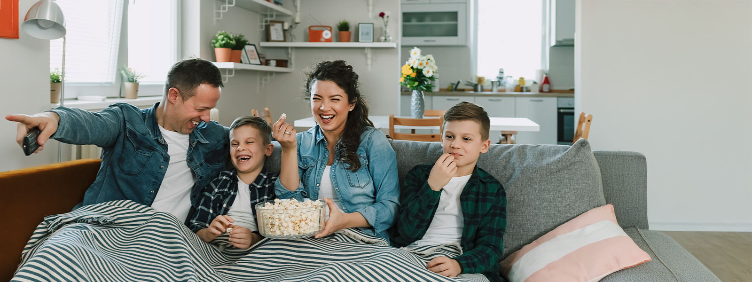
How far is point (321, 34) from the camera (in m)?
4.934
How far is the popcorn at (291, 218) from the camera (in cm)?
145.2
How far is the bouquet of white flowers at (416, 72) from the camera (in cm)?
415.6
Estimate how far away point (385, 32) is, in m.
4.941
